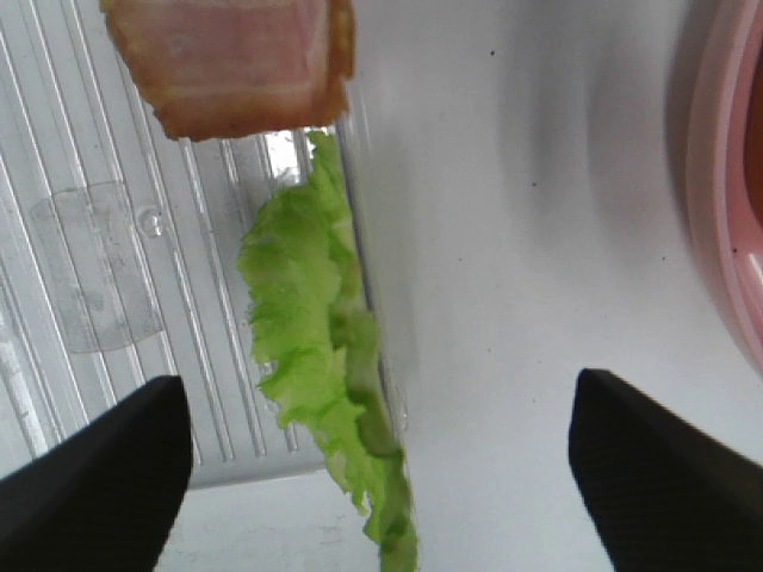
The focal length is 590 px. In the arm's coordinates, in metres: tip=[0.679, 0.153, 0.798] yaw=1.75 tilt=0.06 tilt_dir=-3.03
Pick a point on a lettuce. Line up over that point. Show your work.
Lettuce: at (314, 327)
Spot straight below the gripper: (378, 414)
Error right in the image ≈ -0.019 m
Error up in the image ≈ -0.007 m, ignoring height (the point only appears above the landing spot because of the viewpoint)
Image right, in the arm's axes = (cos(yaw), sin(yaw)) = (cos(1.75), sin(1.75)) = (-0.178, 0.984)
Image up, in the arm's axes = (-sin(yaw), cos(yaw)) = (-0.984, -0.178)
Move = error right * image right + error up * image up = -0.019 * (-0.178, 0.984) + (-0.007) * (-0.984, -0.178) = (0.010, -0.017) m
Target = tip + move = (0.679, 0.153) + (0.010, -0.017) = (0.689, 0.136) m
Distance to move = sqrt(0.010^2 + (-0.017)^2) = 0.01972 m
Lined up already (within 0.02 m)? 0.01972 < 0.02, so yes
